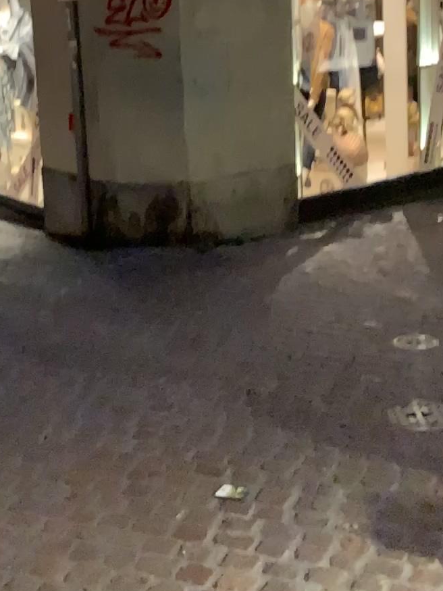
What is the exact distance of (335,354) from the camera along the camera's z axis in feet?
15.7

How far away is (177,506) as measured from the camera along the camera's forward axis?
11.0 ft

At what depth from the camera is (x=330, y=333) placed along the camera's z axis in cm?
507

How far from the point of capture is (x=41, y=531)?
3171 mm

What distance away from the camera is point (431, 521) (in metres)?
3.26

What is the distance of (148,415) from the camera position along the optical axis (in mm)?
4106

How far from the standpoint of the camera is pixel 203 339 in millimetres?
5009

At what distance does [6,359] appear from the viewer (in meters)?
4.68

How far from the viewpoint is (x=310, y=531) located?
3.20m
